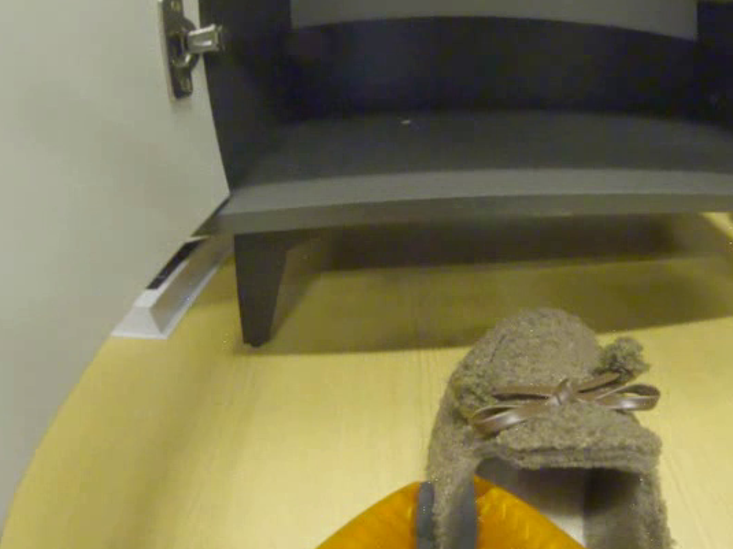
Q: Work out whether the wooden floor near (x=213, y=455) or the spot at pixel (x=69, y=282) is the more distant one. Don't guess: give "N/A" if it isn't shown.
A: the wooden floor near (x=213, y=455)
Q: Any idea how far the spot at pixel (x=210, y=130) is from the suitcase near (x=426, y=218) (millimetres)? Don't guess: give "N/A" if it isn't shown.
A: N/A
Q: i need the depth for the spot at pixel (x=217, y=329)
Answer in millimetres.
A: about 322 mm
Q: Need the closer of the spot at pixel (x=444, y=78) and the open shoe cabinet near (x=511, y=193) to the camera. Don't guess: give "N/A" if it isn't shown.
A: the open shoe cabinet near (x=511, y=193)
